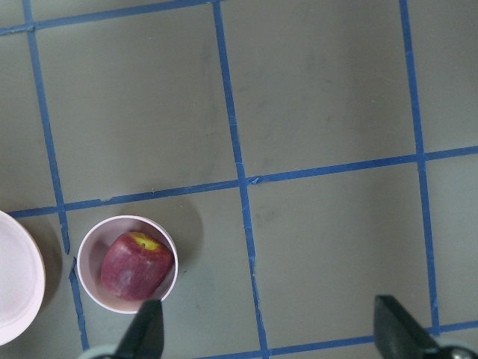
Question: left or right of the jaws: the apple
Answer: The lateral correction needed for the apple is to the left.

Question: I need the distance from the fingertips to the bowl at [98, 239].
Answer: The straight-line distance between the gripper tips and the bowl at [98, 239] is 32.7 centimeters.

Question: State the lateral offset of the plate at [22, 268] with respect to the gripper tips.
Answer: With respect to the gripper tips, the lateral displacement of the plate is 30.5 centimeters left.

Question: I need the approach-axis distance from the fingertips to the apple.
Answer: Along the gripper's pointing direction, the apple lies ahead of the fingertips by 23.6 centimeters.

Question: Along the gripper's forward direction, how far do the fingertips have left to the plate?
Answer: The along-axis distance from the fingertips to the plate works out to 28.9 centimeters.

